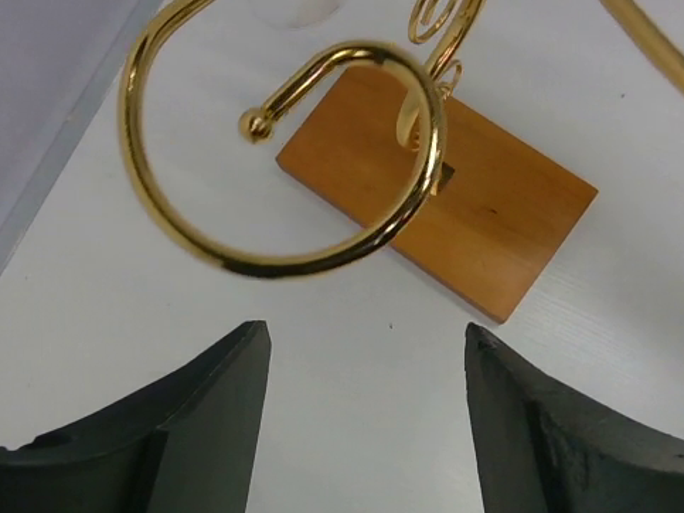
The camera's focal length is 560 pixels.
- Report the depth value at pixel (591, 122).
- 0.42m
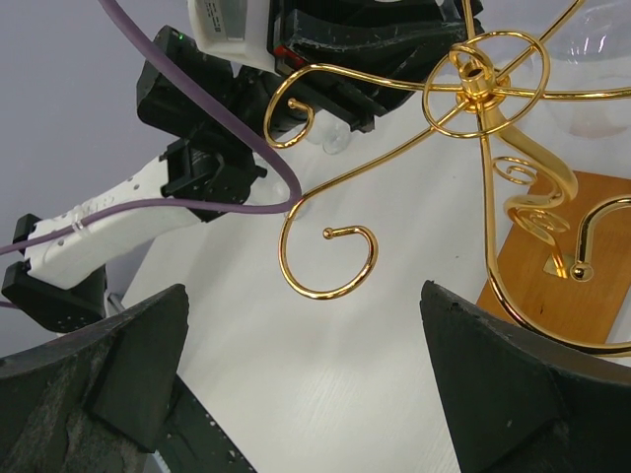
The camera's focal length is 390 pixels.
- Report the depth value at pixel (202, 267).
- 0.78m
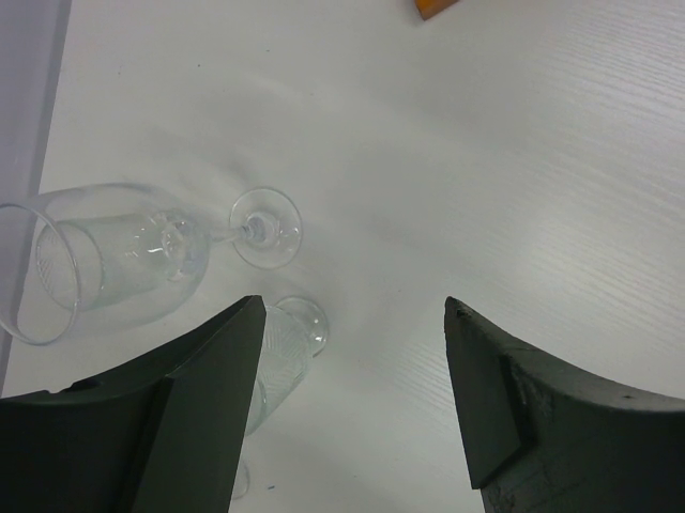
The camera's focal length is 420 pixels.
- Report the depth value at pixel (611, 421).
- 0.05m
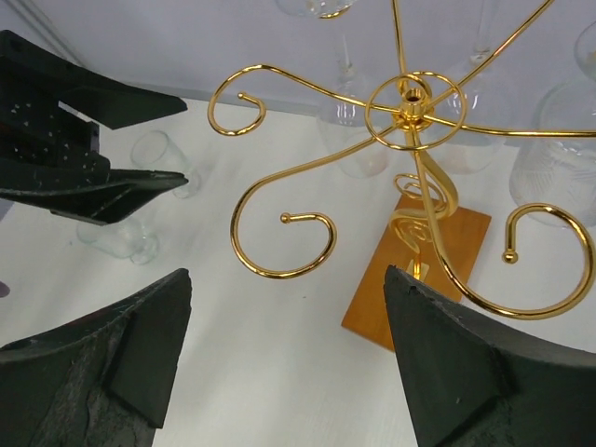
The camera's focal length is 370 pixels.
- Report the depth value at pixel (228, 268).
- 0.57m
